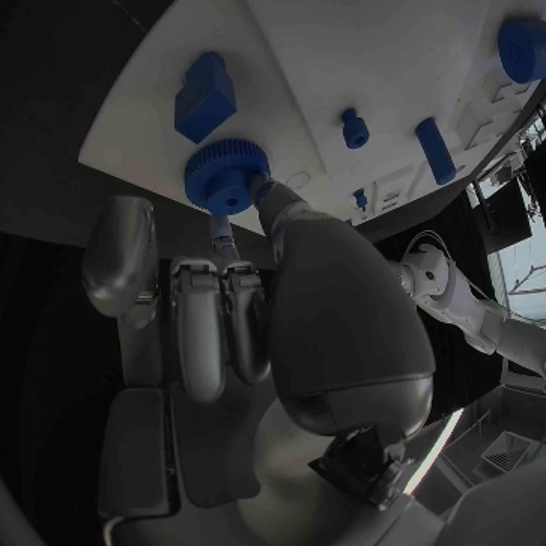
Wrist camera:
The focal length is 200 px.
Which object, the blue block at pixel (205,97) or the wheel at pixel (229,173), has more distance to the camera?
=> The wheel
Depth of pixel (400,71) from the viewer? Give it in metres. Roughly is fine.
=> About 0.06 m
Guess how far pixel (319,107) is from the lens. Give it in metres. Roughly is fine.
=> About 0.08 m
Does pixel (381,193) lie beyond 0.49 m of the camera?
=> Nope
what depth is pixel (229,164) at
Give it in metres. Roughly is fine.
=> About 0.11 m
